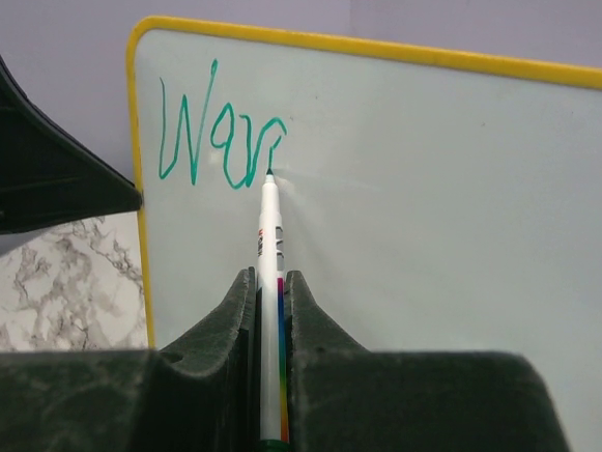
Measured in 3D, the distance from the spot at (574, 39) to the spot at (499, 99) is 0.421 metres.
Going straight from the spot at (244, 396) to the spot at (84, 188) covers 0.187 metres.
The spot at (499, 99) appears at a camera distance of 0.147 metres.
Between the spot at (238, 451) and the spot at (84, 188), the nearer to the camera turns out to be the spot at (238, 451).
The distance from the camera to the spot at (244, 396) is 0.086 metres.
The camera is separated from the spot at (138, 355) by 0.039 metres.
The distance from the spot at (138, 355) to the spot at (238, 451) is 0.053 metres.
